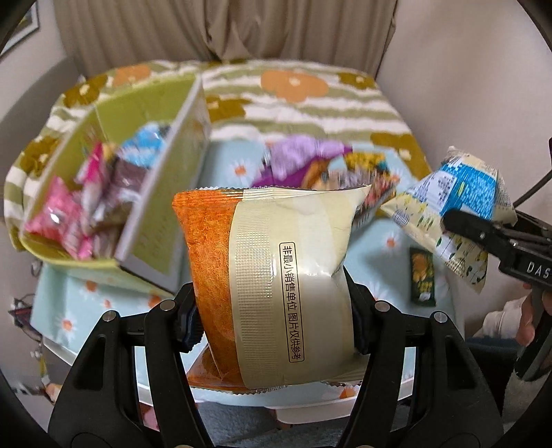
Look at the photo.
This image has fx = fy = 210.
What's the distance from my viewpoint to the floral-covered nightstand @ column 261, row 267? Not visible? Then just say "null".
null

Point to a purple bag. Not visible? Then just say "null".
column 304, row 155

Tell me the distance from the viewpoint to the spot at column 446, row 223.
15.9 cm

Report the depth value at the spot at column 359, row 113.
80.4 cm

